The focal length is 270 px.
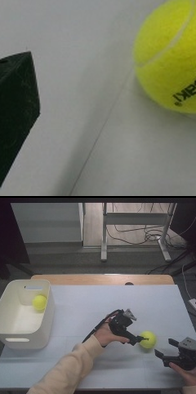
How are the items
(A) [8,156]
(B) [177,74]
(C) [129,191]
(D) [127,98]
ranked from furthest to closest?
(D) [127,98]
(C) [129,191]
(B) [177,74]
(A) [8,156]

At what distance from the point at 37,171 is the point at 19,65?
0.271ft

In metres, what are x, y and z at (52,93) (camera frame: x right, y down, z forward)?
(-0.027, -0.003, 0.171)

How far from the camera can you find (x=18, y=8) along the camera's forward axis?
0.196 meters

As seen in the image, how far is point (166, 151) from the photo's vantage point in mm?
159

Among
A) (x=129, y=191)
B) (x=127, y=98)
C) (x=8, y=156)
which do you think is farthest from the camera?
(x=127, y=98)

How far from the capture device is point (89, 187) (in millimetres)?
150

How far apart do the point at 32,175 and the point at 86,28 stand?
104 mm

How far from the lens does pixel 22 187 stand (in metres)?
0.149

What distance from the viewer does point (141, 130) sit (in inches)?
6.46

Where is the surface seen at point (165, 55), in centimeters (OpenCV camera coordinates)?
(3.3, -2.1, 12.7)

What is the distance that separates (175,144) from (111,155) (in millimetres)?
40

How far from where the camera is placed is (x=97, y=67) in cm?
18.0

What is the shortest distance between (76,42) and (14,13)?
0.049 m

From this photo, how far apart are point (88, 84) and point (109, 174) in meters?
0.057

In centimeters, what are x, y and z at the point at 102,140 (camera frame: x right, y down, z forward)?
(0.3, 2.5, 16.1)

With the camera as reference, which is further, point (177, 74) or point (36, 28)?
point (36, 28)

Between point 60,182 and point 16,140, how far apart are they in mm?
74

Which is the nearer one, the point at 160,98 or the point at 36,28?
the point at 160,98

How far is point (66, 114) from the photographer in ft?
0.544

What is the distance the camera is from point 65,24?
193mm

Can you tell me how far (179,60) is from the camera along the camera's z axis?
0.123 meters

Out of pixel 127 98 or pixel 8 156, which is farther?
pixel 127 98
